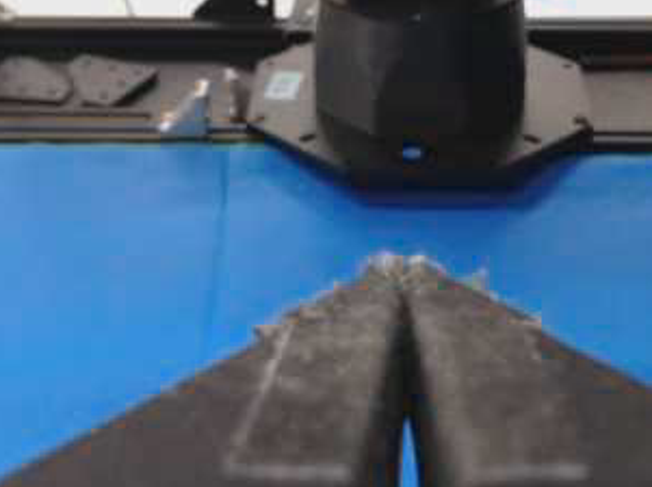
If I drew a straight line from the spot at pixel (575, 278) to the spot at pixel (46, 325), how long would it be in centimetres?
26.2 centimetres
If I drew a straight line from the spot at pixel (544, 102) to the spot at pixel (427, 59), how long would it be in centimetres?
10.7 centimetres
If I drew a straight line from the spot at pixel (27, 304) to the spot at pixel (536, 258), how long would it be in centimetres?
25.7 centimetres
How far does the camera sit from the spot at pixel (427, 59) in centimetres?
75.9 centimetres
